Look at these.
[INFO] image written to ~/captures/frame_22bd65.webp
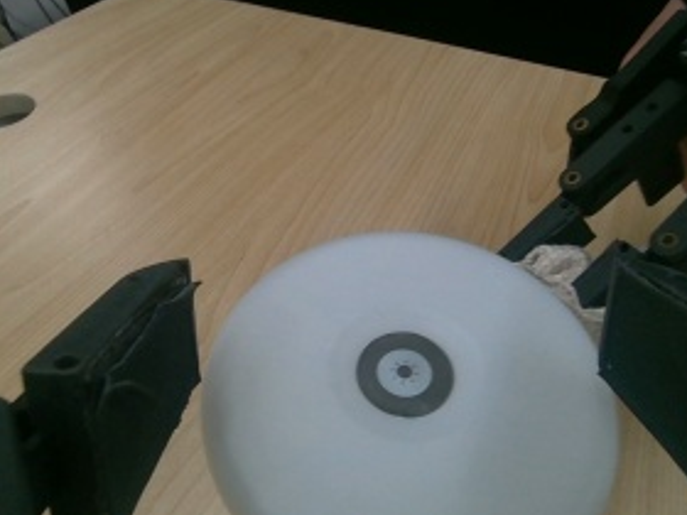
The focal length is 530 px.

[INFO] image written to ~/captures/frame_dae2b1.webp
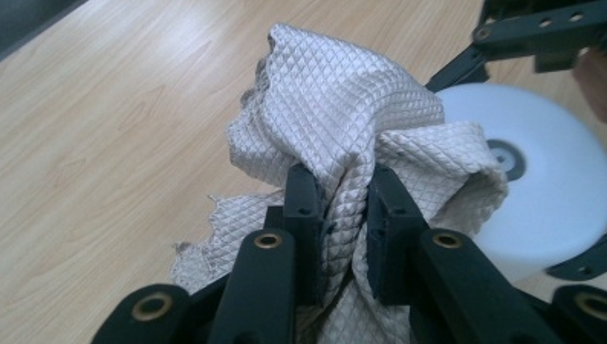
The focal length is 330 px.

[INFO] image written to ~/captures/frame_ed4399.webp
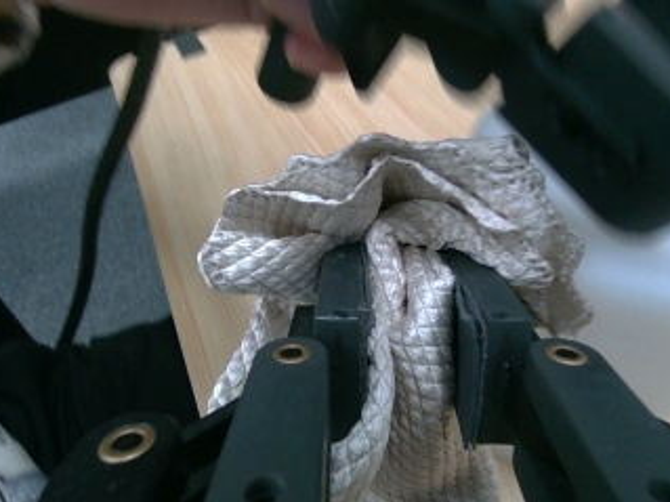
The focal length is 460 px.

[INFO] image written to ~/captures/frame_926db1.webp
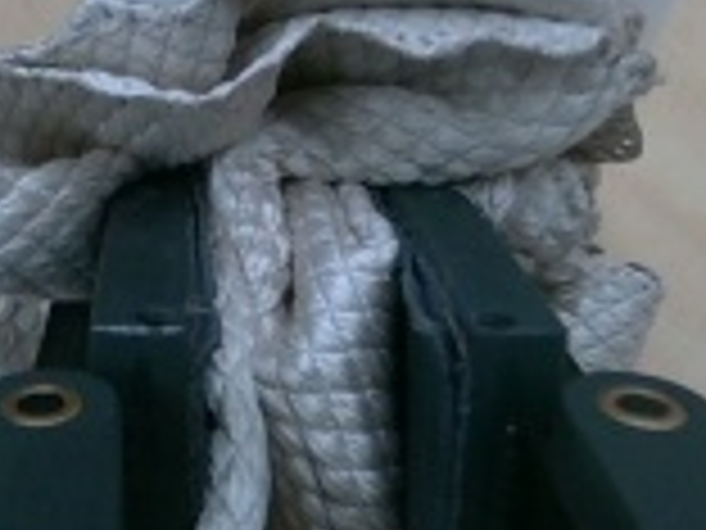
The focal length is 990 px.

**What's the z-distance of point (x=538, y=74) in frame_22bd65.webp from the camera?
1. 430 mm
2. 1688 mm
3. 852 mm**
1

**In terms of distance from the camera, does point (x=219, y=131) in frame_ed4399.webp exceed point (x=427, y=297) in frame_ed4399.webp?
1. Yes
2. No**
1

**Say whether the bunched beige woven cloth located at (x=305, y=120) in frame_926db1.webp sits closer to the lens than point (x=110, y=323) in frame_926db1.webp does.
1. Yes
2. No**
2

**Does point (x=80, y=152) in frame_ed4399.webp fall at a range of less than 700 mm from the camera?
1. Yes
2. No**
2

